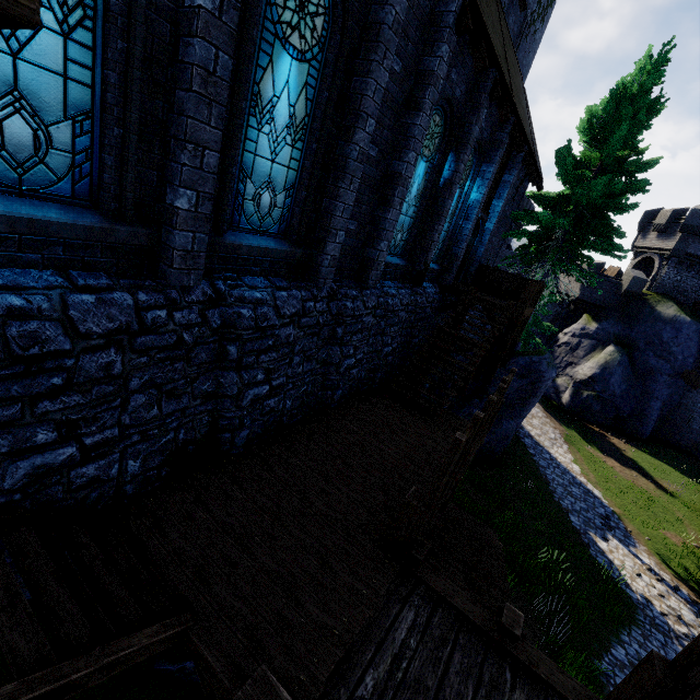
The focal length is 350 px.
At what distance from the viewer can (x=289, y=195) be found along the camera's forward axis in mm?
6031

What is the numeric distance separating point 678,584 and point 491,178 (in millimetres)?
17363

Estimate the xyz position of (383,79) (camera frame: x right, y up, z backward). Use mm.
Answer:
(566, 4589, -5934)

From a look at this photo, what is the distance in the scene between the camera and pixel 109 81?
138 inches

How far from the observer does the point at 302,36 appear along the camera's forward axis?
16.4 ft

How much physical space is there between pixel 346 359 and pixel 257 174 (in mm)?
4516

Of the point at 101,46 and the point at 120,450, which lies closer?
the point at 101,46

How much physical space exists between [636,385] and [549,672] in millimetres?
30539

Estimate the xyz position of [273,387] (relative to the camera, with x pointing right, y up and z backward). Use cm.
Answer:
(-144, -72, -664)

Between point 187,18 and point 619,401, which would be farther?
point 619,401

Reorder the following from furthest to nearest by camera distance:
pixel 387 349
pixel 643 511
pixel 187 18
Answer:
1. pixel 643 511
2. pixel 387 349
3. pixel 187 18

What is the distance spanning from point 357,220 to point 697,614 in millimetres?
18337

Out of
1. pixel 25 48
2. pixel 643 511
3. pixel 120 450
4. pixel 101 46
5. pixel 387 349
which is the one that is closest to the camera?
pixel 25 48

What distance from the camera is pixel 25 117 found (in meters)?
3.19

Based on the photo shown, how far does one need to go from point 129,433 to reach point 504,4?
20.3m

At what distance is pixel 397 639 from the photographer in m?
4.25

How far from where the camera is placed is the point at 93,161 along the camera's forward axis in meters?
3.72

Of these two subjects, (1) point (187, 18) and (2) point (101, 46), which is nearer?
(2) point (101, 46)

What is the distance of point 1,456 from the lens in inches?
137

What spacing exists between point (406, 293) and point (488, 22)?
6.69 metres

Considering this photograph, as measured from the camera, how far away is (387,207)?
26.3ft

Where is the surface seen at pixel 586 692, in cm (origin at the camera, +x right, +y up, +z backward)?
(286, -414, -422)

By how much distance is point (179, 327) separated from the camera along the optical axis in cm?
475
